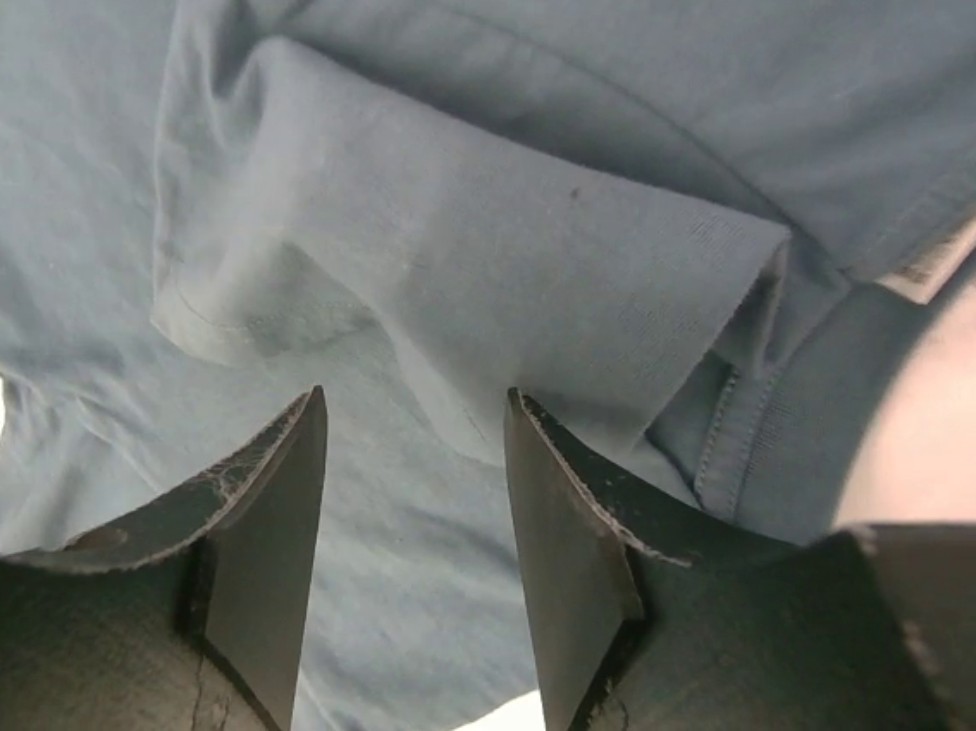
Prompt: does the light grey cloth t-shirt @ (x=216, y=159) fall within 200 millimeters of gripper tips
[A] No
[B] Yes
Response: [B]

